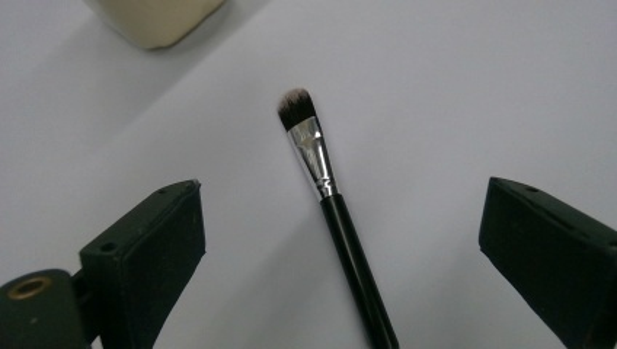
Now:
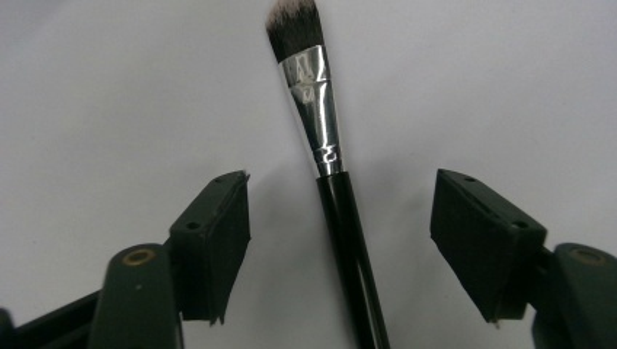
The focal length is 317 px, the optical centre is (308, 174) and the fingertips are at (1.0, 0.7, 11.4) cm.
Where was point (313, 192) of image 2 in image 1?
[318, 213]
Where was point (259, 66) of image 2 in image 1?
[273, 135]
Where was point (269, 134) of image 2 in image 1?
[283, 177]
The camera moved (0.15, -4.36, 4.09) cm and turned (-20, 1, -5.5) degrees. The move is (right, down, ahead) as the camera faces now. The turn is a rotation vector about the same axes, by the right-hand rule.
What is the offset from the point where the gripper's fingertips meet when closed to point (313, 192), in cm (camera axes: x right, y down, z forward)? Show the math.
In image 1: (318, 213)
Lens distortion: small
Without the rotation = (318, 213) rotated by (20, -1, 5.5) degrees = (314, 102)
Disparity in y = 102 - 192 = -90 px
Pixels from centre = 102 - 174 = -72 px
Depth = (focal length · move down - pixels from centre · move ahead) / disparity = (317 · (-4.36) - (-72) · 4.09) / (-90) = (-1382.12 - (-294.48)) / (-90) = -1087.64 / (-90) = 12.1 cm
Right of the camera = (x - centre x) · depth / focal length = (313 - 308) · 12.1 / 317 = 0.2 cm
Down from the camera = (y - centre y) · depth / focal length = (192 - 174) · 12.1 / 317 = 0.7 cm
Offset = (right, down, depth) - fingertips = (0.2, 0.7, 12.1) - (1.0, 0.7, 11.4) = (-0.8, 0.0, 0.7) cm
If I closed now, would that point be between the fingertips? maybe
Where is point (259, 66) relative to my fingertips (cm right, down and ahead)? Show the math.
In image 1: (273, 135)
Lens distortion: small
Without the rotation = (273, 135) rotated by (20, -1, 5.5) degrees = (273, 8)
Disparity in y = 8 - 66 = -58 px
Pixels from centre = 8 - 174 = -166 px
Depth = (focal length · move down - pixels from centre · move ahead) / disparity = (317 · (-4.36) - (-166) · 4.09) / (-58) = (-1382.12 - (-678.94)) / (-58) = -703.18 / (-58) = 12.1 cm
Right of the camera = (x - centre x) · depth / focal length = (259 - 308) · 12.1 / 317 = -1.9 cm
Down from the camera = (y - centre y) · depth / focal length = (66 - 174) · 12.1 / 317 = -4.1 cm
Offset = (right, down, depth) - fingertips = (-1.9, -4.1, 12.1) - (1.0, 0.7, 11.4) = (-2.9, -4.8, 0.7) cm
If I closed now, would that point be between the fingertips? no
